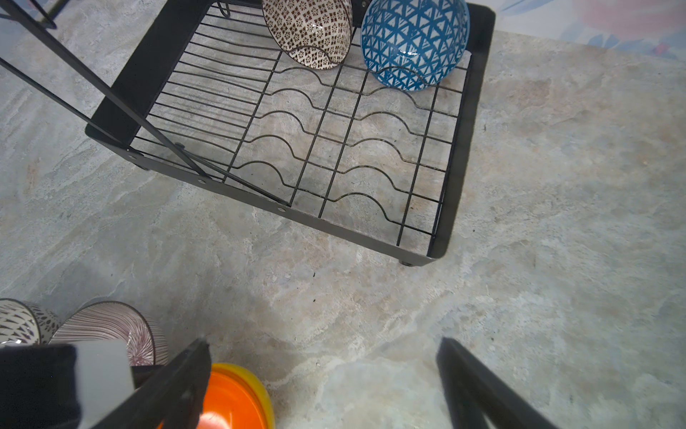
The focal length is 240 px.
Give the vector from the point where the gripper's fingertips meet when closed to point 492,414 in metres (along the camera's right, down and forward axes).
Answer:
(0.045, -0.001, -0.031)

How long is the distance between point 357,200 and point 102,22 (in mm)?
546

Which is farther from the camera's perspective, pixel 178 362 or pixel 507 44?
pixel 507 44

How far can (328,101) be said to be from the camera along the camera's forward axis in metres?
0.320

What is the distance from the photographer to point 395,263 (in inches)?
10.76

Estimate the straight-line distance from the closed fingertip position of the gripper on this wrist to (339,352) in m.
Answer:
0.183

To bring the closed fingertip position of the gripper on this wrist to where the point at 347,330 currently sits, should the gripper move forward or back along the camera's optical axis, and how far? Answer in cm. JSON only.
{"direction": "forward", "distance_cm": 16.5}

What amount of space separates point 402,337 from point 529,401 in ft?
0.412

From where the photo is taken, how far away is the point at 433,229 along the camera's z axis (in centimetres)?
24.9

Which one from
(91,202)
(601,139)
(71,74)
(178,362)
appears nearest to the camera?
(178,362)

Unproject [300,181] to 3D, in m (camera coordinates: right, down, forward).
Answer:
(-0.031, -0.039, 0.302)

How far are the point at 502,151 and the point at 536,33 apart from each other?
7.38 inches

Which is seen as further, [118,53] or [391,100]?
[118,53]

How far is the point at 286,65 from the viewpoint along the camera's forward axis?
350 mm

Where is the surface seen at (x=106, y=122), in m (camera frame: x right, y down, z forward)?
(-0.264, -0.105, 0.291)

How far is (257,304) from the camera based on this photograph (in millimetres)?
275

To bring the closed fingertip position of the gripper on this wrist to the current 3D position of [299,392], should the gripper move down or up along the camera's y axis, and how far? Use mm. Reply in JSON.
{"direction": "down", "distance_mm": 121}

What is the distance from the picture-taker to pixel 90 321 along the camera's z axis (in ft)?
0.754

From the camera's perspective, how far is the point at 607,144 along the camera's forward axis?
0.947ft

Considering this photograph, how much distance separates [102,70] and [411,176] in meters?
0.513

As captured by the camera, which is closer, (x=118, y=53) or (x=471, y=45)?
(x=471, y=45)

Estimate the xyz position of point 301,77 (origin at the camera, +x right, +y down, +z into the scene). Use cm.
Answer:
(-3.3, -18.4, 34.2)

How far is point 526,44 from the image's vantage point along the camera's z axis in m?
0.336

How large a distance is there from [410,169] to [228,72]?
298mm

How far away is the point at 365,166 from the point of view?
11.69 inches

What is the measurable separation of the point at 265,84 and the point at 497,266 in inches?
14.43

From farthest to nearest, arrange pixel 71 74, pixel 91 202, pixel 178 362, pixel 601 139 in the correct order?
pixel 71 74 → pixel 91 202 → pixel 601 139 → pixel 178 362
